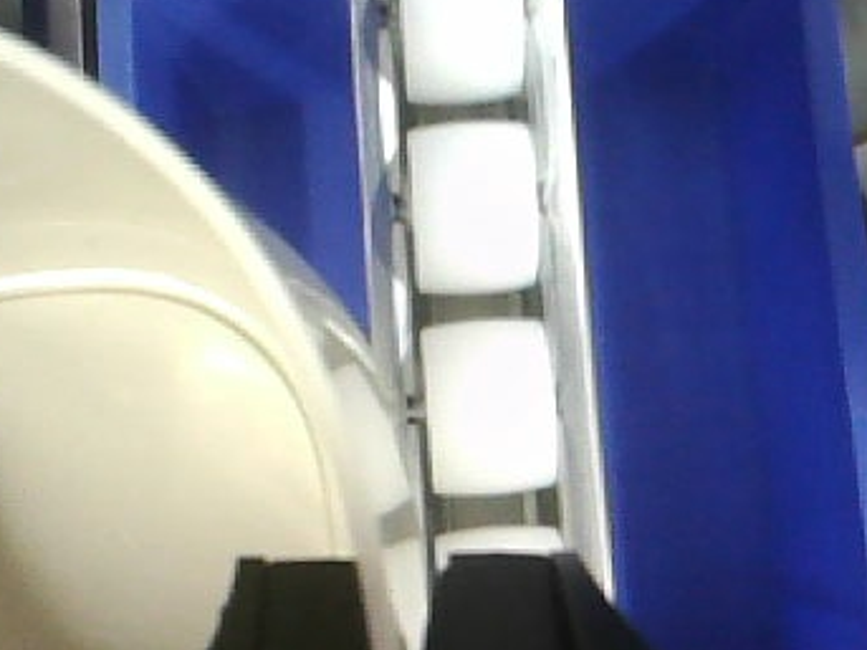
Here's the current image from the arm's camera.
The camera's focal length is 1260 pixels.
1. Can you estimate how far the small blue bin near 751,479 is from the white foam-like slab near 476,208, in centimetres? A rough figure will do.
54 cm.
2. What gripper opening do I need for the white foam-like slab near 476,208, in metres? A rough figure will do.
0.02 m.
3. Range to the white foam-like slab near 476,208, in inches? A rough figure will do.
8 in.
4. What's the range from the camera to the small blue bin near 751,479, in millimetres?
709 mm.
